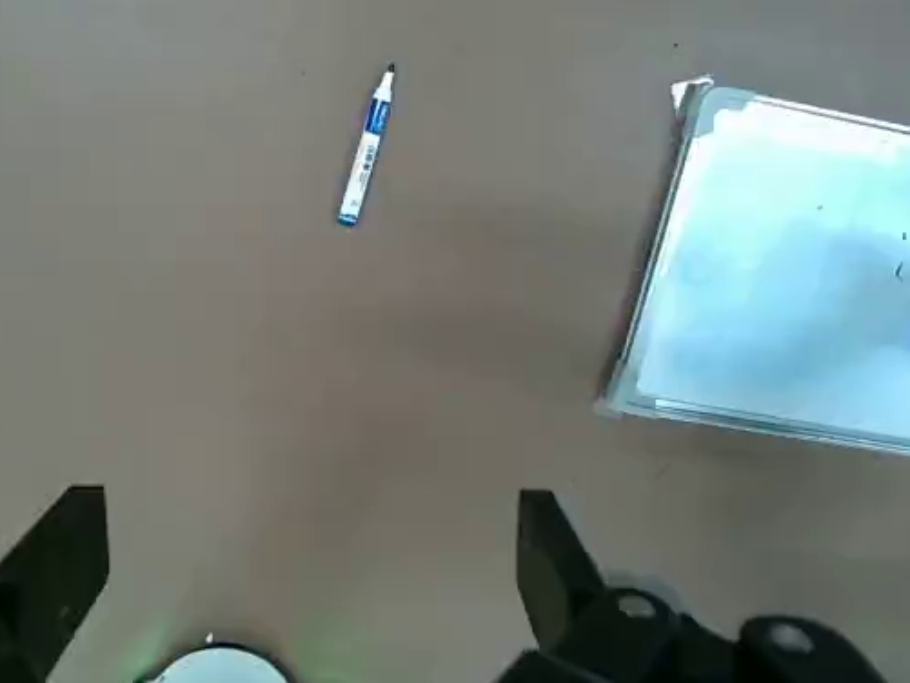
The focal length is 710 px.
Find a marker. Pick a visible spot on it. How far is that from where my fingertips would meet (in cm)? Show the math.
Where the fingertips would meet: pixel (316, 500), depth ~ 15.6 cm
Marker: pixel (380, 102), depth ~ 57.7 cm
Ahead = object depth - fingertip depth = 57.7 - 15.6 = 42.1 cm
Right of the fingertips ~ 3.0 cm
Down from the fingertips ~ -18.9 cm
Distance = sqrt(ahead**2 + right**2 + down**2) = sqrt(42.1**2 + 3.0**2 + (-18.9)**2) = 46.2 cm
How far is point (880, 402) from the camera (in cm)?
65.7
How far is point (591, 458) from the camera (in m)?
0.666
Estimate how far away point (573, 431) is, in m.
0.659
